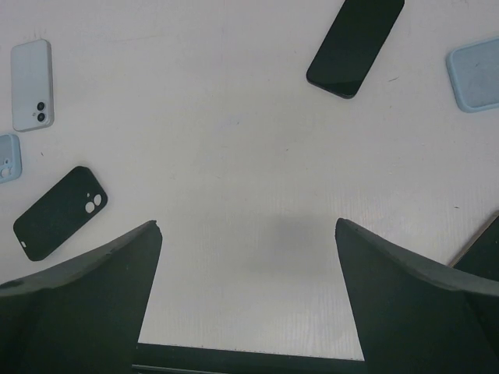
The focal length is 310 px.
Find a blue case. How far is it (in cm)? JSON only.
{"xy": [474, 74], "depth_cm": 36.4}
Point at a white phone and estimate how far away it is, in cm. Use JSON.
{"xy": [33, 84], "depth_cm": 48.2}
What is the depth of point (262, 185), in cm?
40.1
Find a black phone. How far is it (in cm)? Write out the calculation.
Position in the image: (356, 45)
Edge pixels: (331, 27), (377, 52)
Size in the image = √((377 - 331)² + (52 - 27)²) = 52 px
Physical size ≈ 7.0 cm
Depth = focal length · physical size / size in the image = 310 · 7.0 / 52 = 41.7 cm
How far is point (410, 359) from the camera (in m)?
0.082
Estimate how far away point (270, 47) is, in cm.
41.9
